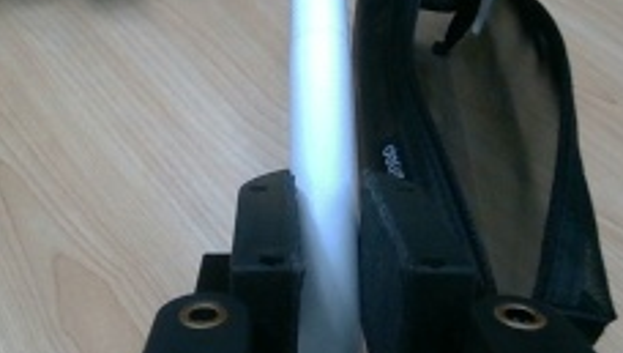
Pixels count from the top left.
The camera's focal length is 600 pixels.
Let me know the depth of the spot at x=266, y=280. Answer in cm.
7.6 cm
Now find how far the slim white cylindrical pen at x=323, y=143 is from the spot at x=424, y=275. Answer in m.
0.044 m
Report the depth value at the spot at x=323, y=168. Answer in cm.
11.0 cm
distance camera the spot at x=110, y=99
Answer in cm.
28.8 cm
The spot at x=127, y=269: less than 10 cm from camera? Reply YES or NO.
NO
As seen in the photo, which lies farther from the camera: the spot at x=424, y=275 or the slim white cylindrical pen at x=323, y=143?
the slim white cylindrical pen at x=323, y=143
